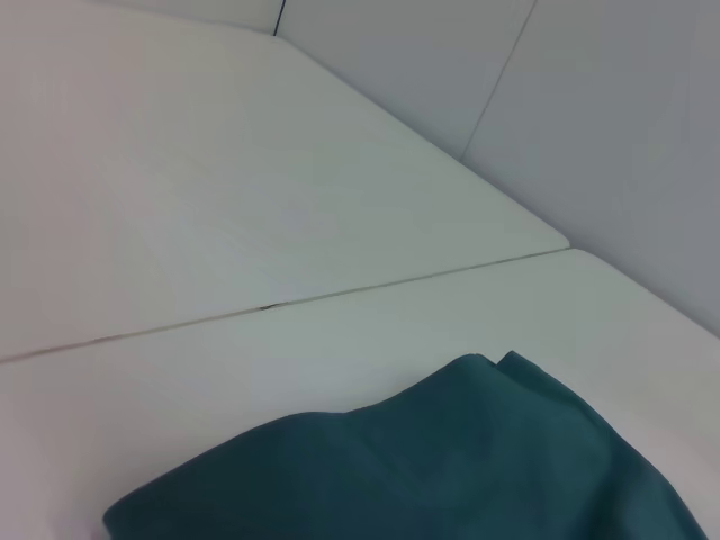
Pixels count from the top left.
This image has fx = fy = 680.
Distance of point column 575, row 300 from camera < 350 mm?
no

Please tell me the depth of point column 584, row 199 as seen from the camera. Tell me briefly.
797 mm or so.

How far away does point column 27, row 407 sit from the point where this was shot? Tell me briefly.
About 309 mm from the camera.

